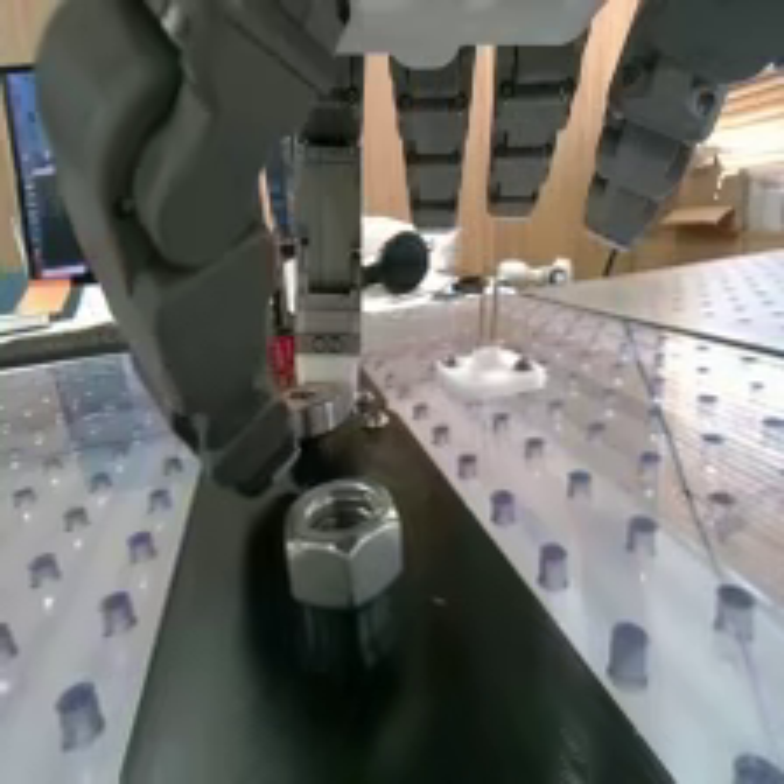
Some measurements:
After mirroring the image top-to-bottom, which would appear higher, the nut near (344, 540) or the black-framed monitor?
=> the nut
Compared with the black-framed monitor, does the nut near (344, 540) need the focus ring turned more toward infinity?
=> no
Of the black-framed monitor and the nut near (344, 540), how many sit further right in the photo than the nut near (344, 540): one or none?
=> none
To touch the black-framed monitor, would the camera have to travel farther than the nut near (344, 540) is from it?
=> yes
The nut near (344, 540) is not as close as the black-framed monitor to which side edge of the photo, left or right?
=> left
